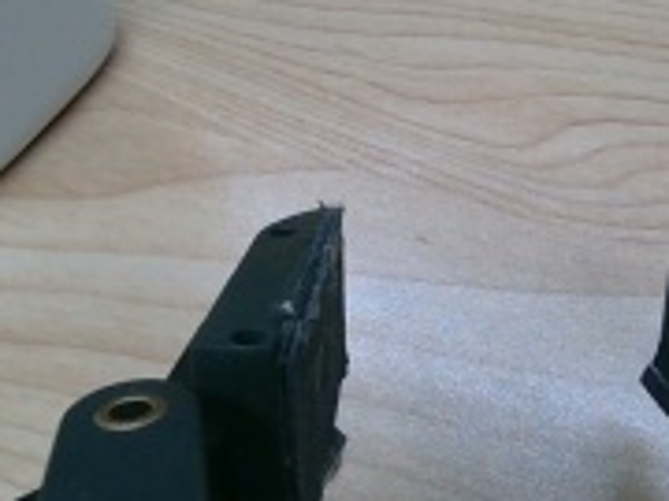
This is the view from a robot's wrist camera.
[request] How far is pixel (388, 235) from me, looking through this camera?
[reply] 14.7 centimeters
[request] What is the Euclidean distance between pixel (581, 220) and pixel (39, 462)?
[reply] 9.9 centimeters
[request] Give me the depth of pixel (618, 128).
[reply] 15.1 centimeters
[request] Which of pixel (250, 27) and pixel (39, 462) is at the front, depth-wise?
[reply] pixel (39, 462)
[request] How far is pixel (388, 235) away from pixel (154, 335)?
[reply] 4.4 centimeters
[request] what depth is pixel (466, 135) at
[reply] 15.6 centimeters
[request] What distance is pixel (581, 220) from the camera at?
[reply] 14.1 centimeters
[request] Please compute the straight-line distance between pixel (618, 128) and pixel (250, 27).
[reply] 8.5 centimeters
